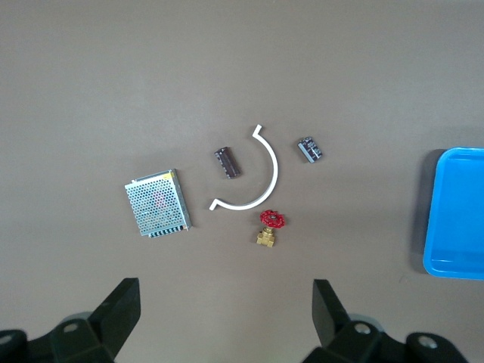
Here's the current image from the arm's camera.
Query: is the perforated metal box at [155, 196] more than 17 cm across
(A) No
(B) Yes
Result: (A)
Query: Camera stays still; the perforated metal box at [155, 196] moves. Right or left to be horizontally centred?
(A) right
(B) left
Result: (A)
